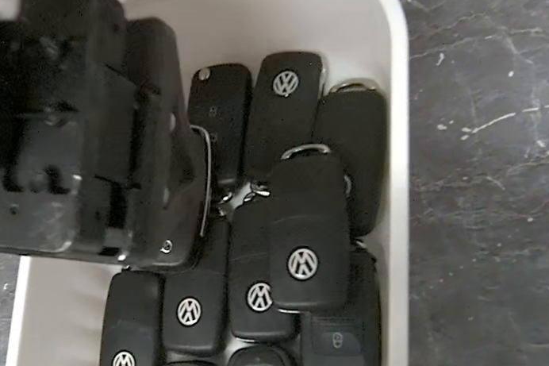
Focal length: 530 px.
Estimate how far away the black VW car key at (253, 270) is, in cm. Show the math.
True size ≈ 6.2 cm
Edges: (243, 203), (265, 340)
Apparent size = √((265 - 243)² + (340 - 203)²) = 139 px
Distance from the camera = focal length · true size / apparent size = 530 · 6.2 / 139 = 23.6 cm
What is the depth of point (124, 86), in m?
0.15
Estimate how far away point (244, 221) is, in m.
0.26
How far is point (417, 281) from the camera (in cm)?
23.7
